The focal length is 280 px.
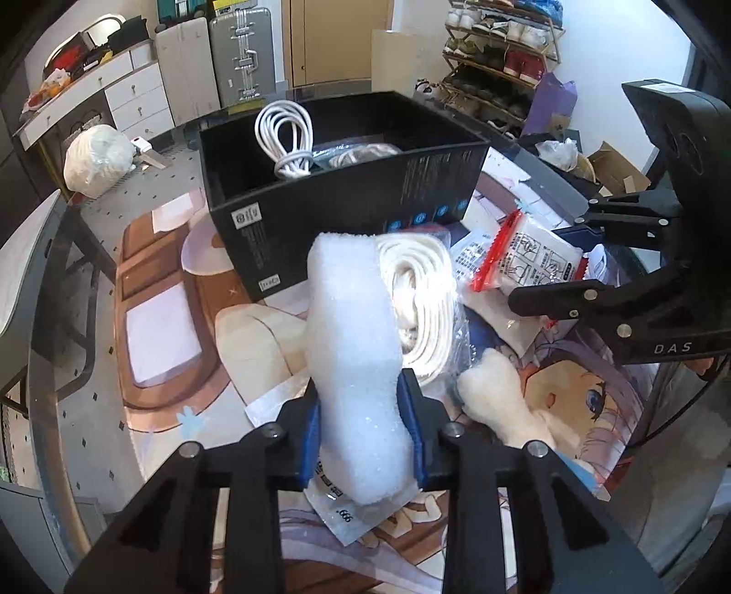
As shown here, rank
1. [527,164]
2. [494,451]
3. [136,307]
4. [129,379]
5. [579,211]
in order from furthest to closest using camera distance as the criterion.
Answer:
[527,164] > [579,211] > [136,307] > [129,379] > [494,451]

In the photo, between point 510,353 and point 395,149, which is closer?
point 510,353

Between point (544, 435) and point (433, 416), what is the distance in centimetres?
8.0

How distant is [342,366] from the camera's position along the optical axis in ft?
0.268

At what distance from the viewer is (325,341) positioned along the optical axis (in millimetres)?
84

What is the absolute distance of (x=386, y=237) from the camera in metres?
0.161

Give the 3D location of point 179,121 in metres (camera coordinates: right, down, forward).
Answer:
(-1.062, -1.054, 1.103)

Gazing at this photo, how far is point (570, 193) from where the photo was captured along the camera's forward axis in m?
0.275

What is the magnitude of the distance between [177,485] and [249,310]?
0.402 feet

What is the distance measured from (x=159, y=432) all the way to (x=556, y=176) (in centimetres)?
49.6

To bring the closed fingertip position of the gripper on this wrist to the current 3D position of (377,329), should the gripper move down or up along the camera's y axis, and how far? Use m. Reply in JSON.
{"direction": "up", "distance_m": 0.027}

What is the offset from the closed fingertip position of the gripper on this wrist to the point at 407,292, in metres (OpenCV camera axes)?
(0.023, -0.041, 0.015)

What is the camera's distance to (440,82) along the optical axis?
4.556 feet

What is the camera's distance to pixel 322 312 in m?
0.088

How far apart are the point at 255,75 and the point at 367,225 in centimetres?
168.5

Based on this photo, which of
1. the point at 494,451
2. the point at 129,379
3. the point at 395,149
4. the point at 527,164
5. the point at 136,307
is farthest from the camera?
the point at 527,164

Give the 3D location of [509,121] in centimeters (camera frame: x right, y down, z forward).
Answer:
(82.3, -102.7, 117.3)

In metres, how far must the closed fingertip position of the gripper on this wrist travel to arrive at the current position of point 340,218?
0.083

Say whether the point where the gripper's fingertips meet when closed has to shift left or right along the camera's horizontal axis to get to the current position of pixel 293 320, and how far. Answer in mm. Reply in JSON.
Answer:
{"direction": "left", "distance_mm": 40}

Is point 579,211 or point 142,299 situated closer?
point 142,299

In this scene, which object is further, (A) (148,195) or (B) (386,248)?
(A) (148,195)

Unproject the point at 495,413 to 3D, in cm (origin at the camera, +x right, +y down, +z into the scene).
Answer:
(6.4, 5.3, 11.8)

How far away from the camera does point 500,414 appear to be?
0.117m

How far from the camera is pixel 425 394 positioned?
0.458 feet

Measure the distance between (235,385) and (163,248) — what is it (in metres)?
0.140

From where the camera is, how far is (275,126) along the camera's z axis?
16.5 cm

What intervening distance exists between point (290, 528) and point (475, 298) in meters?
0.169
